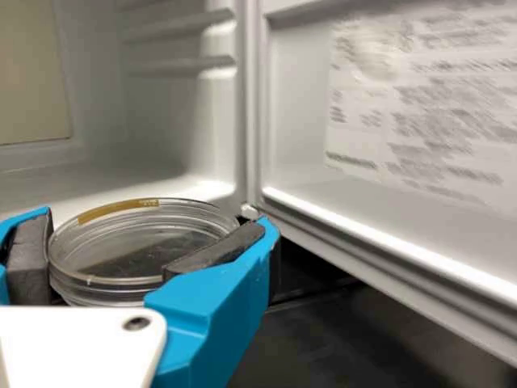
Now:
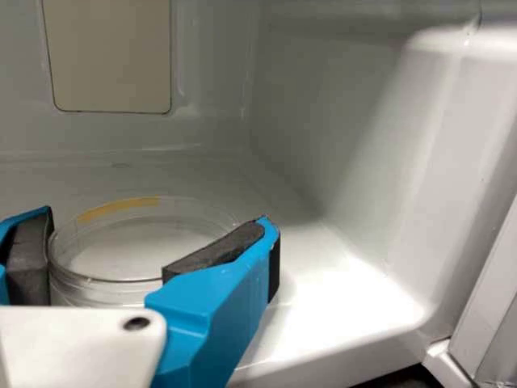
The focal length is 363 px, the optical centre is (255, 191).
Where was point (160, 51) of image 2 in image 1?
[58, 97]
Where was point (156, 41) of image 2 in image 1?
[54, 91]
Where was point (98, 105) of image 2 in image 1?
[20, 138]
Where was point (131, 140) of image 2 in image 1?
[46, 159]
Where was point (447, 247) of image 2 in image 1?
[232, 154]
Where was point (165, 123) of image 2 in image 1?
[69, 144]
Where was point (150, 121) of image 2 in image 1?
[58, 144]
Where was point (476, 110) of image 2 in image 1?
[225, 96]
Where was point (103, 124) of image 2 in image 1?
[25, 151]
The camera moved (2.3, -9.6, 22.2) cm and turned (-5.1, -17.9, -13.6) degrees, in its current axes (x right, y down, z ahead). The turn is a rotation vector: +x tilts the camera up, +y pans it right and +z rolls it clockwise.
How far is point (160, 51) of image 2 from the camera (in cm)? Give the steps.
In image 1: (58, 97)
Lens distortion: small
Without the rotation = (58, 97) rotated by (5.1, 17.9, 13.6) degrees = (211, 45)
Disparity in x = 211 - 160 = 51 px
Pixels from centre = 211 - 255 = -44 px
Depth = (focal length * move right - pixels from centre * move ahead) / disparity = (363 * 2.3 - (-44) * 22.2) / 51 = (834.9 - (-976.8)) / 51 = 1811.7 / 51 = 35.5 cm
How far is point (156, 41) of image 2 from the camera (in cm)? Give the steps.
In image 1: (54, 91)
Lens distortion: small
Without the rotation = (54, 91) rotated by (5.1, 17.9, 13.6) degrees = (209, 38)
Disparity in x = 209 - 156 = 53 px
Pixels from centre = 209 - 255 = -46 px
Depth = (focal length * move right - pixels from centre * move ahead) / disparity = (363 * 2.3 - (-46) * 22.2) / 53 = (834.9 - (-1021.2)) / 53 = 1856.1 / 53 = 35.0 cm
